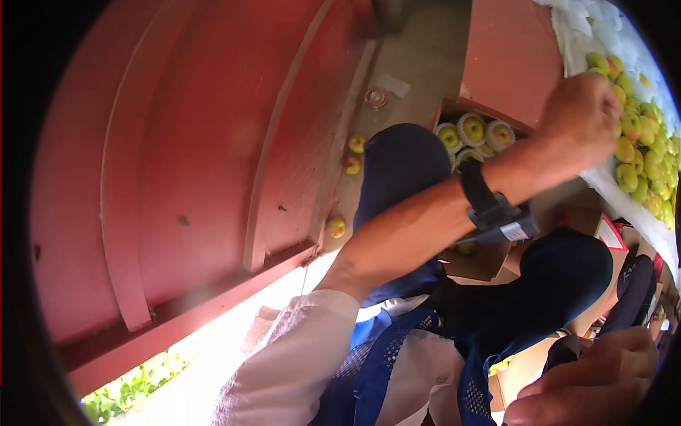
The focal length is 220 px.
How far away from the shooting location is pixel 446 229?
0.183 meters

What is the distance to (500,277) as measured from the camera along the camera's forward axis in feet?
1.465

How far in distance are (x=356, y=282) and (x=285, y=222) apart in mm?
382

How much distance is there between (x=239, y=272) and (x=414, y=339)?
0.378 meters

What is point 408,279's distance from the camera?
34.4 centimetres

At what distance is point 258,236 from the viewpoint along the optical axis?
1.417 feet

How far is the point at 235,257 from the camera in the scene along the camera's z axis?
0.402 metres

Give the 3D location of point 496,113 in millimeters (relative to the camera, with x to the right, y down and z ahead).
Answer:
(247, -194, 307)

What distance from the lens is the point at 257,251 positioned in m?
0.439

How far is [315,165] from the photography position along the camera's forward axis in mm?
634

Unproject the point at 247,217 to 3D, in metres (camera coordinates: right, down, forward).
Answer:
(-0.241, -0.006, 0.417)

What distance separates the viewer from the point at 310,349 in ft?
0.586

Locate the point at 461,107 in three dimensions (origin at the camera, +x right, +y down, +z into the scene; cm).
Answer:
(18.2, -20.4, 32.8)

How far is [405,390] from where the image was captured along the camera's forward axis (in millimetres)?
192
